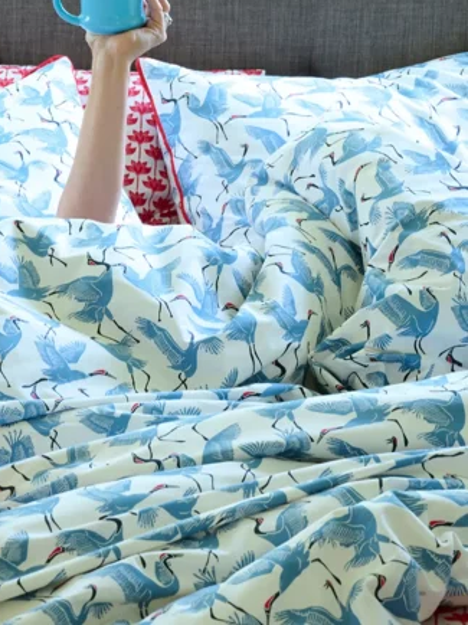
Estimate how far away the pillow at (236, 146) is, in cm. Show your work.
Edge pixels: (144, 82), (351, 82)
Physical size ≈ 29.9 cm
Size in the image = 351 - 144 = 207 px
Focal length ≈ 2560 px
Depth = focal length × physical size / size in the image = 2560 × 29.9 / 207 = 369.8 cm
